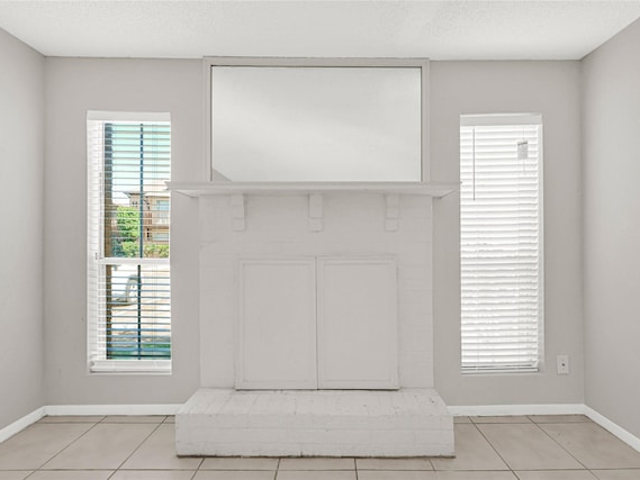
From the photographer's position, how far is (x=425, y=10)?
2656 mm

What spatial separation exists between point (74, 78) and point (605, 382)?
162 inches

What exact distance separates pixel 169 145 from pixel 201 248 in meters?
0.80

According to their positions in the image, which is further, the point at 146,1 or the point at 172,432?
the point at 172,432

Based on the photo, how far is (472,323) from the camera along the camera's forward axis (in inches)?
136

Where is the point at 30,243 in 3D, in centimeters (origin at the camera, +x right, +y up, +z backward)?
(-190, -2, -323)

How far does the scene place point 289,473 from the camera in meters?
2.55

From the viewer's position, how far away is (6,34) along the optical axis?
118 inches

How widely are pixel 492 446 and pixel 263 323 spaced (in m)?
1.60

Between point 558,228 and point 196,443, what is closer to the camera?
point 196,443

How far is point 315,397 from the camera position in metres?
3.03

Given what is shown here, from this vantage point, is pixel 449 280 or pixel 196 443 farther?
pixel 449 280

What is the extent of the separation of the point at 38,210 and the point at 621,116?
12.4ft

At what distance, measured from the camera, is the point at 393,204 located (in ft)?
10.5

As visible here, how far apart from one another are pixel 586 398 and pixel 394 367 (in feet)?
4.58

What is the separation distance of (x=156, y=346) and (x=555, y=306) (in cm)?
283

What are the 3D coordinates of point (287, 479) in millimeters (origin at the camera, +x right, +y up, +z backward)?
(-166, -1231, -2483)

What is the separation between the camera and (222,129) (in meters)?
3.31

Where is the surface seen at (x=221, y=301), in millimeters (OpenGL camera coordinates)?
(-668, -419, -3281)

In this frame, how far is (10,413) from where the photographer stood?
120 inches

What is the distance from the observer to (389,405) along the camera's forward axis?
9.45 feet
